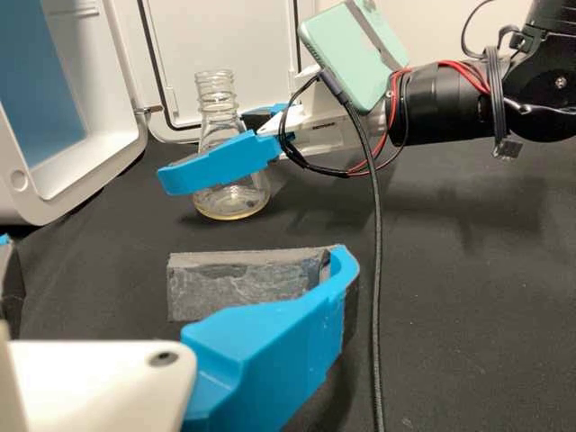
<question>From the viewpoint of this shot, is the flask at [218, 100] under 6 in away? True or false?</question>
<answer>false</answer>
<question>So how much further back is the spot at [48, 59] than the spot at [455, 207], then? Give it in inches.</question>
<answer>6.3 in</answer>
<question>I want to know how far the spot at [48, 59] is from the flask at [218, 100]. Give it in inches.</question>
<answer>12.5 in</answer>
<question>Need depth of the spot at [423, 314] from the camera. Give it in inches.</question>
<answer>10.4 in</answer>
